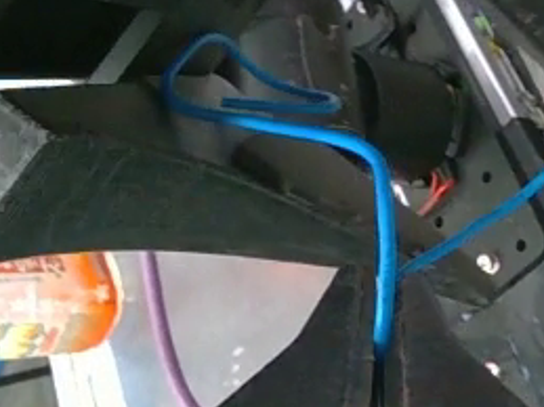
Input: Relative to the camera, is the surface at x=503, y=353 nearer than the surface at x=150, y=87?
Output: no
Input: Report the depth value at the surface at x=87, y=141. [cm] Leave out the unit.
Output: 12.3
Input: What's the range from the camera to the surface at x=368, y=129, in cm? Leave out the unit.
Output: 42.6
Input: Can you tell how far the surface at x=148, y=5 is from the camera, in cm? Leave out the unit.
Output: 14.8
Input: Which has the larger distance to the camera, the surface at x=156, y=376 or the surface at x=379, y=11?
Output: surface at x=156, y=376
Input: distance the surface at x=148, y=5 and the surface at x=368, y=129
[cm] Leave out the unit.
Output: 28.6
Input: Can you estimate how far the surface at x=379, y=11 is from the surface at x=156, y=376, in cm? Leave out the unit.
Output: 35.9
